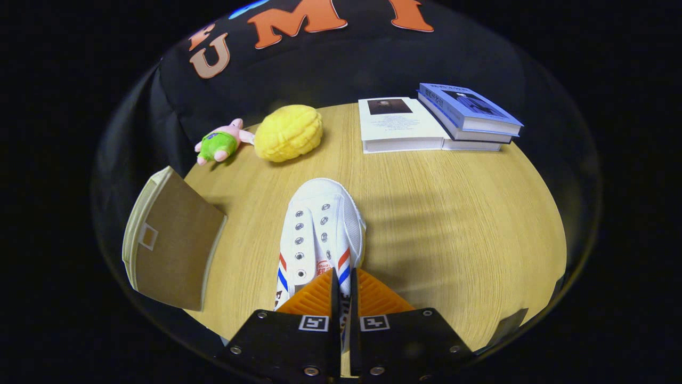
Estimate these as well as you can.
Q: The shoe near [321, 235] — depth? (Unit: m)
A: Around 0.151 m
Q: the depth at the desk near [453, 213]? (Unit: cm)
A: Around 22.2 cm
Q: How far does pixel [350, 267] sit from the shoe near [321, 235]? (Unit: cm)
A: Around 4.1 cm
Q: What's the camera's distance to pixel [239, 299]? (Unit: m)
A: Around 0.195 m
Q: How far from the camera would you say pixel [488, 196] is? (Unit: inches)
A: Around 8.8 in
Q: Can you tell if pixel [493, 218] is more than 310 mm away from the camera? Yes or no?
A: No
